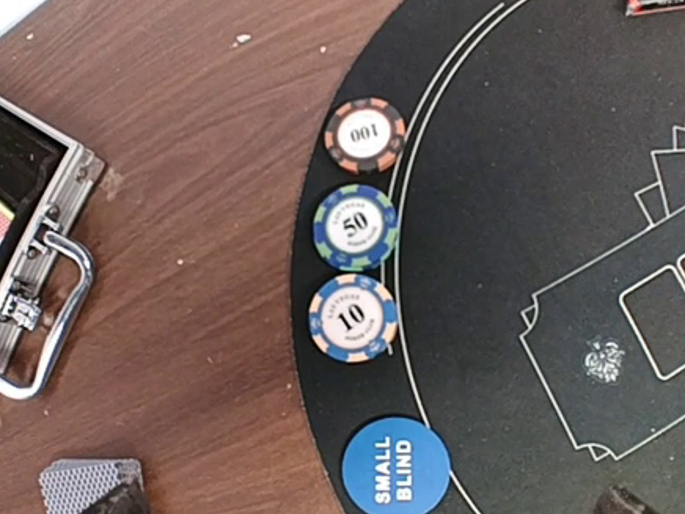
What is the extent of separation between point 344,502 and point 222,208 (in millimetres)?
163

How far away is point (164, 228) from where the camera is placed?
286mm

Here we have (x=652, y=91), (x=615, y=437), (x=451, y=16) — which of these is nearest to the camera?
(x=615, y=437)

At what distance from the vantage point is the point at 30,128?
11.73 inches

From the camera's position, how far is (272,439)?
9.67 inches

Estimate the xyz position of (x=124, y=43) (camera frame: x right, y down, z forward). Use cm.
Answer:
(-15.4, -14.9, 33.1)

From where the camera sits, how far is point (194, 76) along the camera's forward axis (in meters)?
0.307

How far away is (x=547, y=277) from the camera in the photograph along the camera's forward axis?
231 millimetres

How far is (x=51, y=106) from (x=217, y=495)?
0.945 ft

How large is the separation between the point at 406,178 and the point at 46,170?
20.7 centimetres

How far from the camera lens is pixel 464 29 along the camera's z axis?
0.885 ft

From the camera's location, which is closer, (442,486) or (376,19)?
(442,486)

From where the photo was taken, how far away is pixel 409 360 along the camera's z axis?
237 mm

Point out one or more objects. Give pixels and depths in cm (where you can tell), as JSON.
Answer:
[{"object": "open aluminium case", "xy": [33, 313], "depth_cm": 27.2}, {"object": "grey-backed deck", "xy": [91, 491]}, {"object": "blue SMALL BLIND button", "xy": [398, 472], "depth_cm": 22.4}]

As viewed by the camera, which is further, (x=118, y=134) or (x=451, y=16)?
(x=118, y=134)

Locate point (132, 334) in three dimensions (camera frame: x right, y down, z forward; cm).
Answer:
(-11.6, 4.3, 27.6)

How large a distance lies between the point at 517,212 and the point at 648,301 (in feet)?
0.248

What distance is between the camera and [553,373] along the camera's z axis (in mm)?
220
